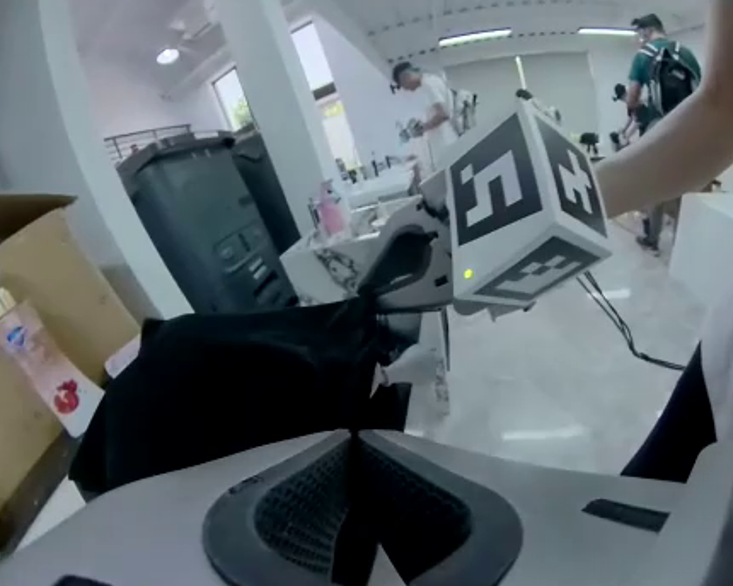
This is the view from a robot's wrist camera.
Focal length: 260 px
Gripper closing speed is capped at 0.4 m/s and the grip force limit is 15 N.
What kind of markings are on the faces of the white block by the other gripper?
Black and white square fiducial markers

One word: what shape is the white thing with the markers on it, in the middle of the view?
Cube

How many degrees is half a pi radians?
Half a pi radians is 90 degrees.

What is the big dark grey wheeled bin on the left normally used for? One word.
Trash

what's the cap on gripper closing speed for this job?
The gripper closing speed is capped at 0.4 m/s.

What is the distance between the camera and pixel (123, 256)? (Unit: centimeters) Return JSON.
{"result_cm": 51.0}

